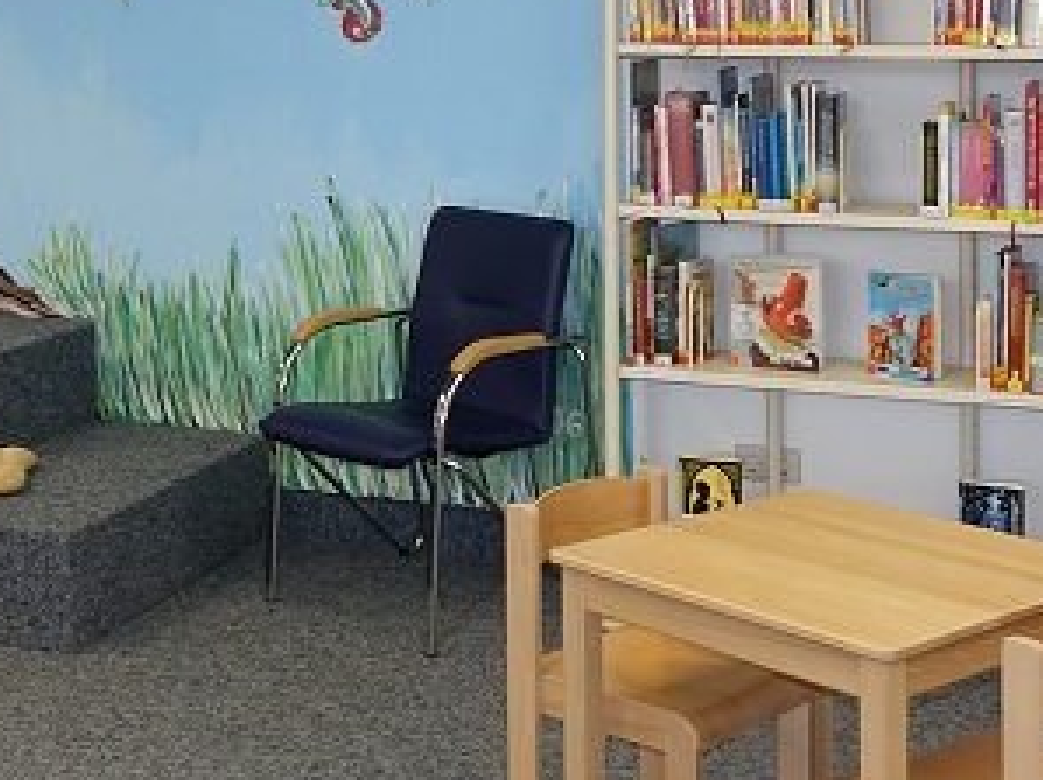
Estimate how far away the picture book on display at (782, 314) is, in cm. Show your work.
Edge pixels: (775, 257), (775, 370)
Real size ≈ 28.0 cm
Apparent size = 370 − 257 = 113 px
Focal length ≈ 2020 px
Distance from the camera = focal length × real size ÷ apparent size = 2020 × 28.0 ÷ 113 = 500.5 cm
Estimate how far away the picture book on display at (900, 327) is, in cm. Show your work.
Edge pixels: (902, 272), (903, 381)
Real size ≈ 26.8 cm
Apparent size = √((903 − 902)² + (381 − 272)²) = 109 px
Distance from the camera = focal length × real size ÷ apparent size = 2020 × 26.8 ÷ 109 = 496.7 cm
